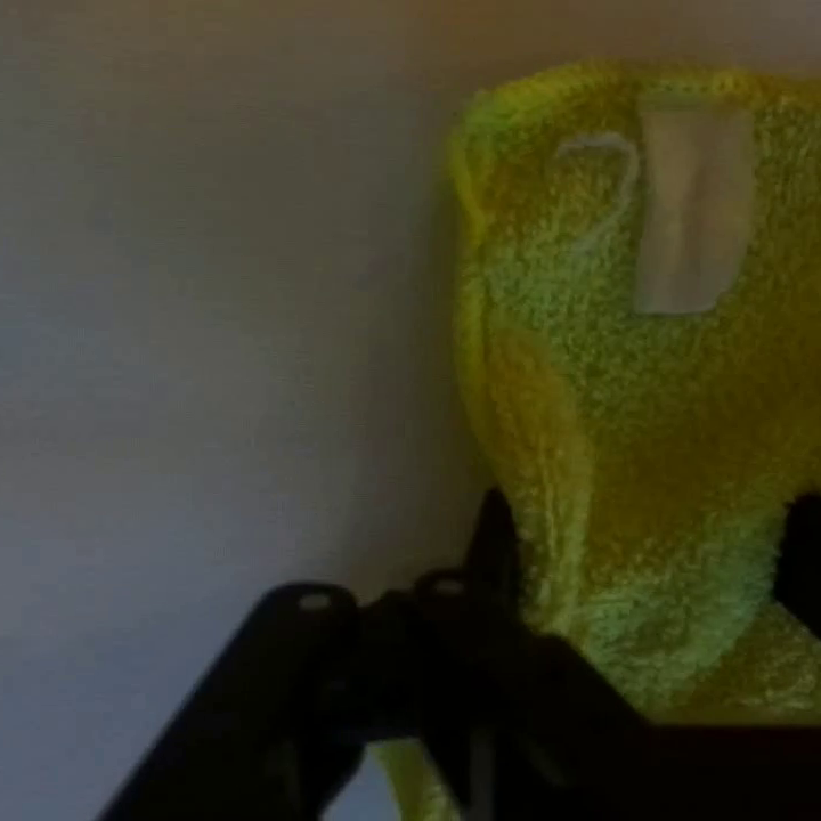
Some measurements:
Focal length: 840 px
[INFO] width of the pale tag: 21 millimeters
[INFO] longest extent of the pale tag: 40 millimeters
